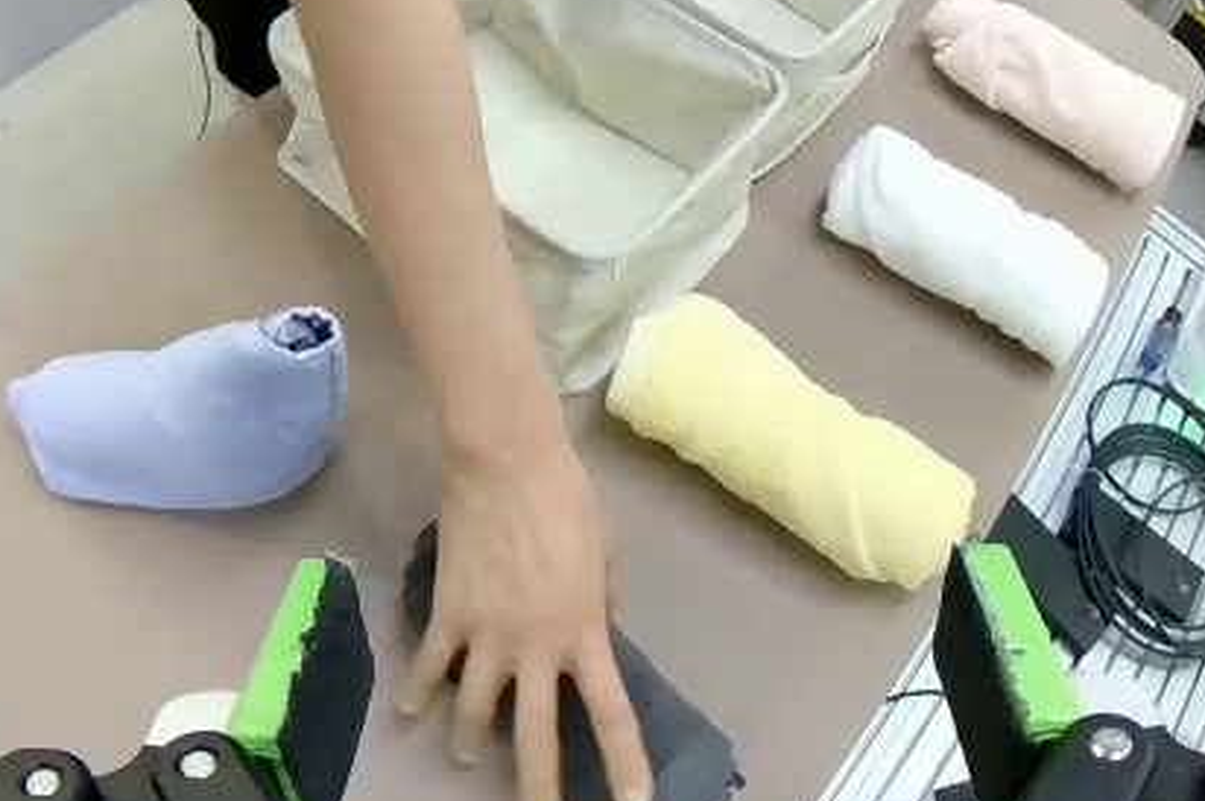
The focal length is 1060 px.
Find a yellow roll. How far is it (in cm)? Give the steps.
Position in the image: (703, 384)
Opposite edges: (751, 501), (824, 391)
Apparent span = √((824 - 751)² + (501 - 391)²) = 132 px
Real span ≈ 7.7 cm
Depth = focal length × real span / apparent span = 1060 × 7.7 / 132 = 61.8 cm
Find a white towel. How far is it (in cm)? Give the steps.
Position in the image: (943, 229)
Opposite edges: (937, 293), (996, 192)
Apparent span = √((996 - 937)² + (293 - 192)²) = 117 px
Real span ≈ 8.5 cm
Depth = focal length × real span / apparent span = 1060 × 8.5 / 117 = 77.0 cm
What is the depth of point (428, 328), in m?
0.479
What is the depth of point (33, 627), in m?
0.513
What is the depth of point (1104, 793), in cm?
8.5
